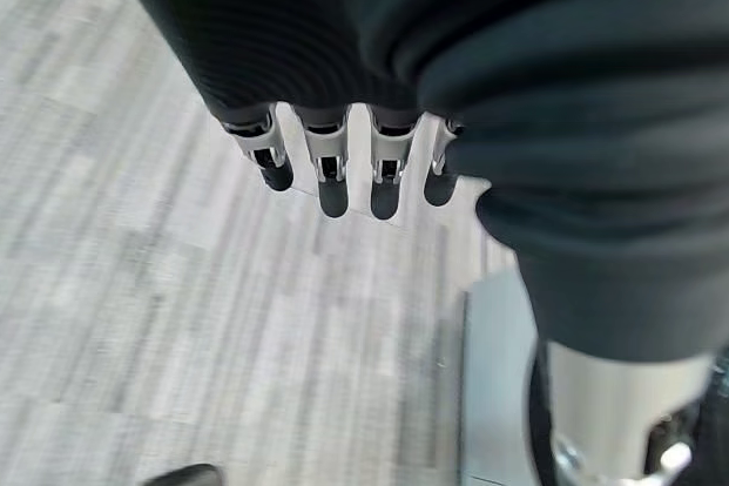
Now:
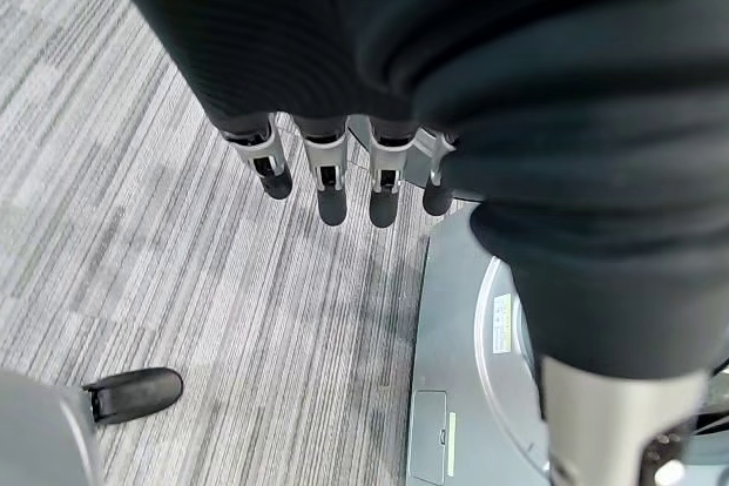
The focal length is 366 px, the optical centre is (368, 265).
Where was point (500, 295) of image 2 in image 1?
hidden
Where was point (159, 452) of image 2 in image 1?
out of view
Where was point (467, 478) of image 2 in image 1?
out of view
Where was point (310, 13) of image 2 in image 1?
on the gripper
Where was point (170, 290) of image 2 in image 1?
[207, 380]
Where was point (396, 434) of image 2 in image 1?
out of view
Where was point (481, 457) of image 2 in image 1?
out of view
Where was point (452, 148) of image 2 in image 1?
on the gripper
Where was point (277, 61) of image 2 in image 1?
on the gripper
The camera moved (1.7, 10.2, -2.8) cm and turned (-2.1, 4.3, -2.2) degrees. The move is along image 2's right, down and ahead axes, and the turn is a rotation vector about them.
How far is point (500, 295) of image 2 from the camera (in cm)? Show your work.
Match in image 1: hidden, so can't triangulate
Estimated depth ~ 55.7 cm
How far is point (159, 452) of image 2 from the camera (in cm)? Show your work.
Match in image 1: out of view, so can't triangulate
Estimated depth ~ 51.6 cm
